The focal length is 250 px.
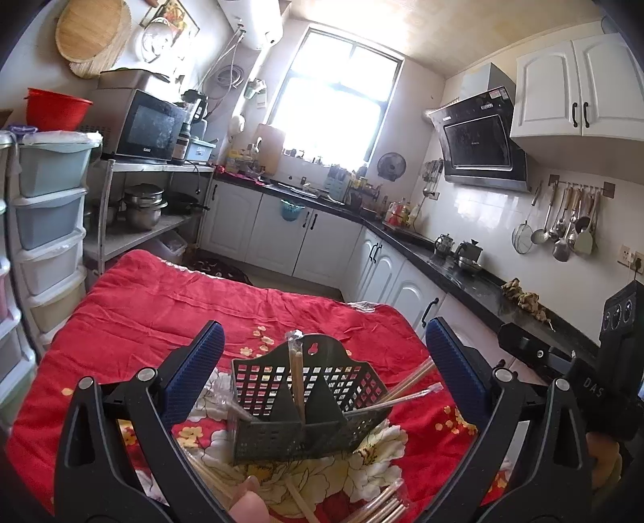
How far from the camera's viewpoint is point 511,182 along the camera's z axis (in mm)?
1056

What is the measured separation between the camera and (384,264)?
140.6 centimetres

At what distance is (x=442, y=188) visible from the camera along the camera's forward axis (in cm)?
192.7

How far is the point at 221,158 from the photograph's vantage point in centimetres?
201.1

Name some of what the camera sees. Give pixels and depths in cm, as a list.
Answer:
- red floral cloth (161, 314): 38.7 cm
- dark perforated utensil basket (310, 406): 26.6 cm

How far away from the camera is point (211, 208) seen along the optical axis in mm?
1812

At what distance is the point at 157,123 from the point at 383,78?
2452 millimetres

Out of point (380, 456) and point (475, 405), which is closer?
point (475, 405)

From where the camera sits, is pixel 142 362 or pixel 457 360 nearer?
pixel 457 360

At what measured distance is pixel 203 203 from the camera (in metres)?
1.74

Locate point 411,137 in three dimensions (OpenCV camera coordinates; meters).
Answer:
(0.965, -1.264, 2.305)

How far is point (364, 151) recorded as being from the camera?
2396 millimetres

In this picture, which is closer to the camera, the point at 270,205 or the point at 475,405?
the point at 475,405

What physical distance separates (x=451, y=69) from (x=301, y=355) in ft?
10.21

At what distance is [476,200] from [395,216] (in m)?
0.78

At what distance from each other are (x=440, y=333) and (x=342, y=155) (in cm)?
254.0

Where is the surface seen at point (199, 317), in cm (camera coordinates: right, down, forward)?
(-23.7, 11.9, 43.2)

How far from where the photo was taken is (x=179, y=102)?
952 mm
